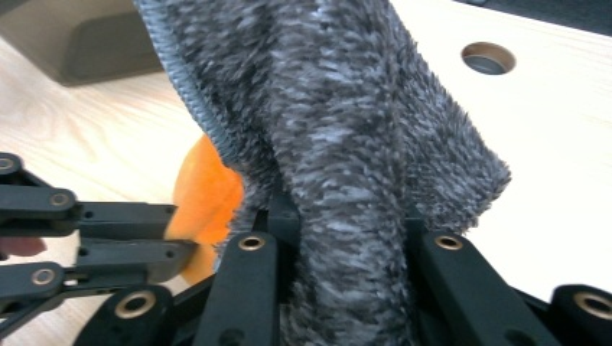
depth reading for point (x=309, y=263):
3.0in.
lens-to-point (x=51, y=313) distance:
7.9in.
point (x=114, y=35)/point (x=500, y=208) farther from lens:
Point (x=114, y=35).
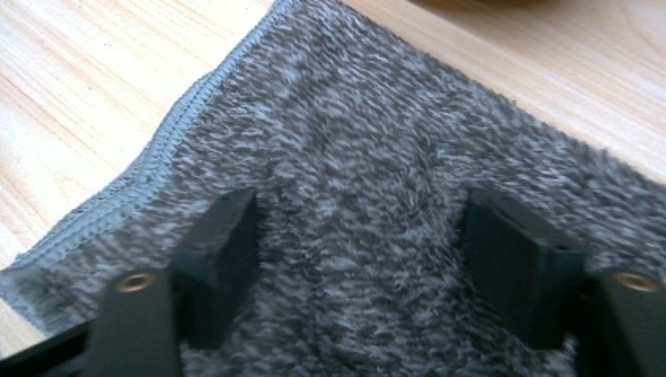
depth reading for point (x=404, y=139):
3.9in.
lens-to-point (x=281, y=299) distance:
3.4in.
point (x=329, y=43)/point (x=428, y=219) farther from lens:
Point (x=329, y=43).
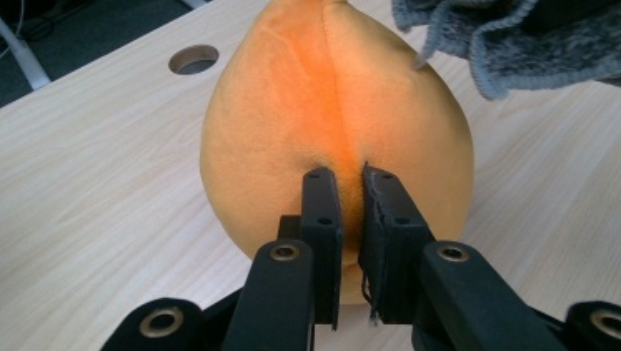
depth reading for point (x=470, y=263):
2.7in.
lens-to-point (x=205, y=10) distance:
16.2in.
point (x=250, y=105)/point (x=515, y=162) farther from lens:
Point (x=515, y=162).
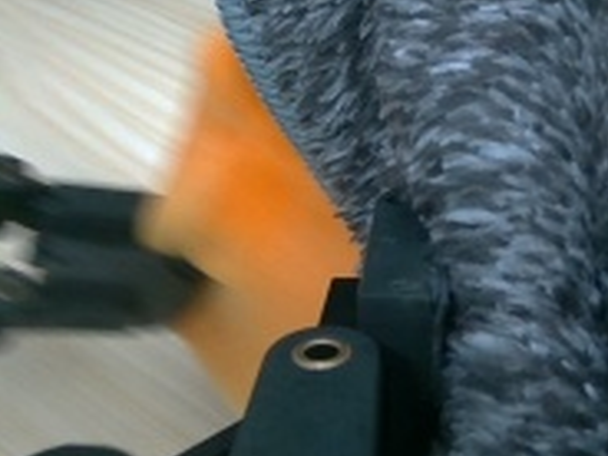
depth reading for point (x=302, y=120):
4.0in.
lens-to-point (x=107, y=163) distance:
11.8in.
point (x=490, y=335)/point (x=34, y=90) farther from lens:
Point (x=34, y=90).
